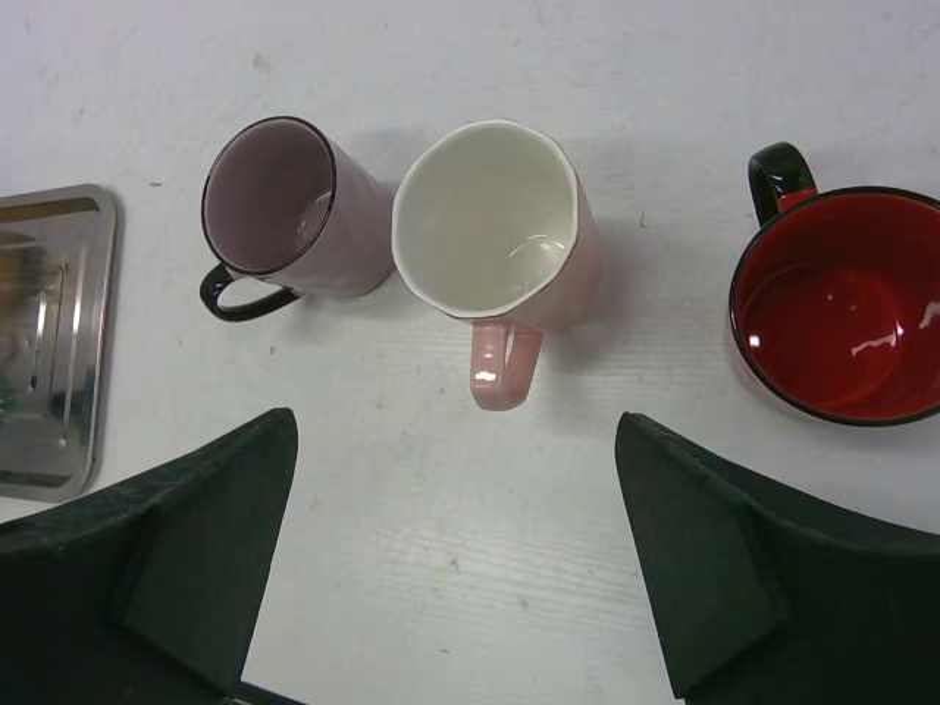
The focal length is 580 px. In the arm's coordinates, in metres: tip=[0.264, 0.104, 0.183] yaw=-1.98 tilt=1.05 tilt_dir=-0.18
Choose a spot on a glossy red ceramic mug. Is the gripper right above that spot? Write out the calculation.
Glossy red ceramic mug: pixel (833, 307)
Going straight down, the gripper lands at: (581, 428)
Gap right in the image: about 0.126 m
Gap up in the image: about 0.058 m
Image right, in the arm's axes = (cos(yaw), sin(yaw)) = (cos(-1.98), sin(-1.98)) = (-0.398, -0.917)
Image up, in the arm's axes = (-sin(yaw), cos(yaw)) = (0.917, -0.398)
Move = gap right * image right + gap up * image up = 0.126 * (-0.398, -0.917) + 0.058 * (0.917, -0.398) = (0.003, -0.139) m
Target = tip + move = (0.264, 0.104) + (0.003, -0.139) = (0.267, -0.035) m
Distance to move = sqrt(0.003^2 + (-0.139)^2) = 0.139 m
Lined up (within 0.02 m)? 0.139 >= 0.02, so no
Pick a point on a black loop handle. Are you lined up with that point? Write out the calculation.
Black loop handle: pixel (779, 169)
Going straight down, the gripper lands at: (581, 428)
Gap right in the image: about 0.096 m
Gap up in the image: about 0.103 m
Image right, in the arm's axes = (cos(yaw), sin(yaw)) = (cos(-1.98), sin(-1.98)) = (-0.398, -0.917)
Image up, in the arm's axes = (-sin(yaw), cos(yaw)) = (0.917, -0.398)
Move = gap right * image right + gap up * image up = 0.096 * (-0.398, -0.917) + 0.103 * (0.917, -0.398) = (0.056, -0.129) m
Target = tip + move = (0.264, 0.104) + (0.056, -0.129) = (0.320, -0.025) m
Distance to move = sqrt(0.056^2 + (-0.129)^2) = 0.141 m
Lined up (within 0.02 m)? 0.141 >= 0.02, so no
